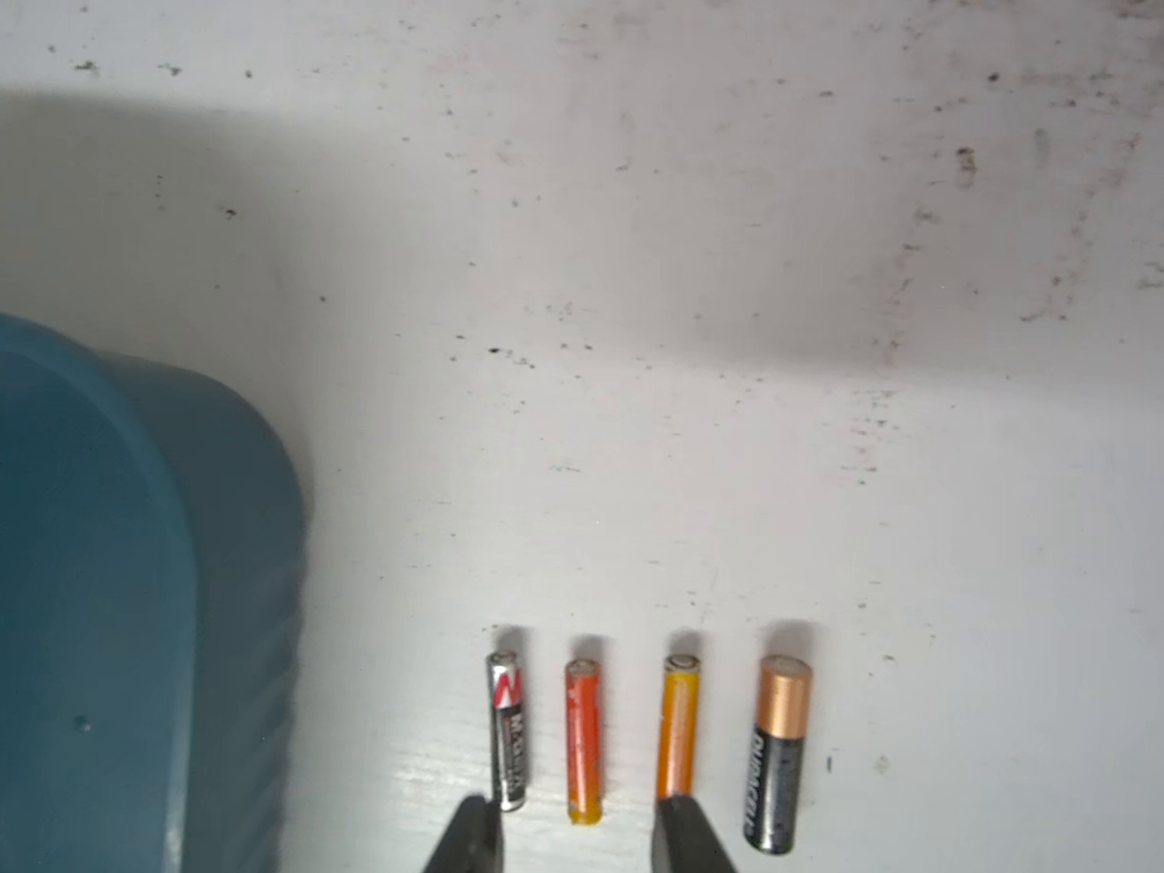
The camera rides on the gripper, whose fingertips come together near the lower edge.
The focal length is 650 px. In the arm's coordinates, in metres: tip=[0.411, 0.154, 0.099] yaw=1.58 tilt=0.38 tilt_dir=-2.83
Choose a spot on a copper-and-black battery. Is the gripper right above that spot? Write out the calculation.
Copper-and-black battery: pixel (774, 769)
Where the gripper would land: (600, 621)
Gap right in the image ≈ 0.047 m
Gap up in the image ≈ -0.032 m
Image right, in the arm's axes = (cos(yaw), sin(yaw)) = (cos(1.58), sin(1.58)) = (-0.009, 1.000)
Image up, in the arm's axes = (-sin(yaw), cos(yaw)) = (-1.000, -0.009)
Move = gap right × image right + gap up × image up = 0.047 × (-0.009, 1.000) + (-0.032) × (-1.000, -0.009) = (0.032, 0.047) m
New position = tip + move = (0.411, 0.154) + (0.032, 0.047) = (0.443, 0.201) m
Distance to move = √(0.032² + 0.047²) = 0.057 m
Lined up (within 0.02 m)? 0.057 ≥ 0.02, so no
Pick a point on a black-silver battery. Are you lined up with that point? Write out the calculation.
Black-silver battery: pixel (505, 665)
Where the gripper would land: (600, 621)
Gap right in the image ≈ -0.027 m
Gap up in the image ≈ -0.011 m
Image right, in the arm's axes = (cos(yaw), sin(yaw)) = (cos(1.58), sin(1.58)) = (-0.009, 1.000)
Image up, in the arm's axes = (-sin(yaw), cos(yaw)) = (-1.000, -0.009)
Move = gap right × image right + gap up × image up = -0.027 × (-0.009, 1.000) + (-0.011) × (-1.000, -0.009) = (0.011, -0.027) m
New position = tip + move = (0.411, 0.154) + (0.011, -0.027) = (0.422, 0.127) m
Distance to move = √(0.011² + (-0.027)²) = 0.029 m
Lined up (within 0.02 m)? 0.029 ≥ 0.02, so no
